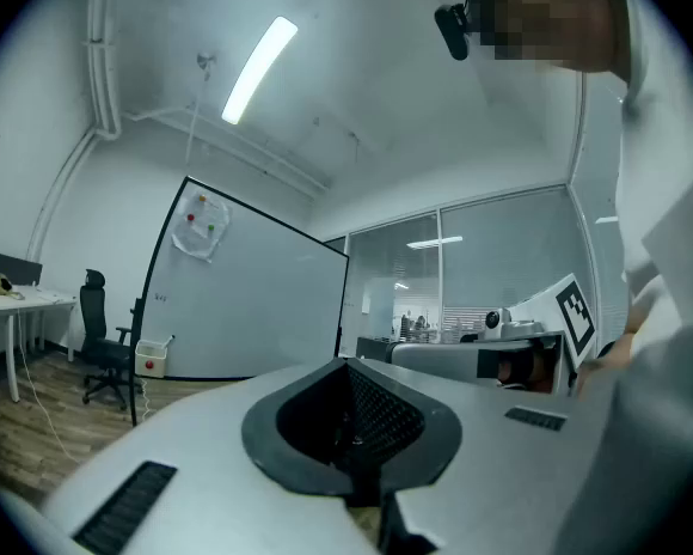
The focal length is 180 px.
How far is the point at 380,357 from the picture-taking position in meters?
1.767

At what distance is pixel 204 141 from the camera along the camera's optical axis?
188.5cm

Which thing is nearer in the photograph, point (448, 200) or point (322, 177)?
point (448, 200)

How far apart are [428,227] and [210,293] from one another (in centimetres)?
190.0

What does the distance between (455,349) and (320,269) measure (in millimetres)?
1174

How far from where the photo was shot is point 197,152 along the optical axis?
187.8 centimetres

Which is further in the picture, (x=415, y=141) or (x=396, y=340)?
(x=415, y=141)

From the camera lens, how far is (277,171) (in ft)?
8.889

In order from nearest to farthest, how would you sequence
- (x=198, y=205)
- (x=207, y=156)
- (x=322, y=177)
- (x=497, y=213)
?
(x=198, y=205)
(x=497, y=213)
(x=207, y=156)
(x=322, y=177)

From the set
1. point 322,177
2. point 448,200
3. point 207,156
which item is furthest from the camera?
point 322,177

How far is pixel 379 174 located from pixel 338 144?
2.590ft

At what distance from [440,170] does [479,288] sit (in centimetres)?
138.6

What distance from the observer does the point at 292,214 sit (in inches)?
122.61

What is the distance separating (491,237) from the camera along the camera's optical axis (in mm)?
1326

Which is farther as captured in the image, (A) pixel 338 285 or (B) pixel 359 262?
(B) pixel 359 262

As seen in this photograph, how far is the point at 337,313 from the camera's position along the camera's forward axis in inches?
53.77

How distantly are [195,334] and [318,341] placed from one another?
760 millimetres

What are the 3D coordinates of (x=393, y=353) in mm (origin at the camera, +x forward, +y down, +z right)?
(126, 56, 35)

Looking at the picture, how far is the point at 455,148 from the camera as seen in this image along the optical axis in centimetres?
163.1

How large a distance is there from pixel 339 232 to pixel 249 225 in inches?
74.24

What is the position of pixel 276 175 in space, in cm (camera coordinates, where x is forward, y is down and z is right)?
(271.7, -175.4, -119.9)

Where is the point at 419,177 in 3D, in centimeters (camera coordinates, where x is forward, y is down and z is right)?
(191.4, -119.5, 89.0)

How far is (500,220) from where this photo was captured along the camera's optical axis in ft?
4.225
